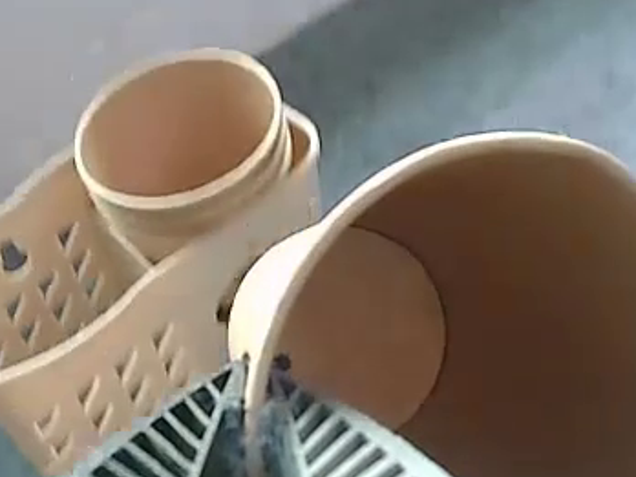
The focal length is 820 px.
(1) Measure how far the basket at (57, 320) and the surface at (474, 90) are from each other. A rough figure will do.
Solution: 33 centimeters
(2) Please compute the straight-line distance between the surface at (340, 112) and the surface at (196, 145). A rough figure will do.
Solution: 24 centimeters
(3) How far from the camera would you say the basket at (57, 320) is? A rough figure will do.
Solution: 34 centimeters
(4) Is it more than 5 centimeters from the camera to the surface at (220, 439)? True or false?
Solution: true
(5) Estimate how far from the lens the surface at (340, 112) is. A rough figure will do.
Solution: 55 centimeters
(6) The surface at (196, 145) — depth? A rough figure will do.
Solution: 33 centimeters
(7) Which is the closer of the two, the surface at (397, 302) or the surface at (189, 362)?
Solution: the surface at (397, 302)
(8) How far back from the lens is the surface at (474, 90)? A rough figure will do.
Solution: 55 centimeters
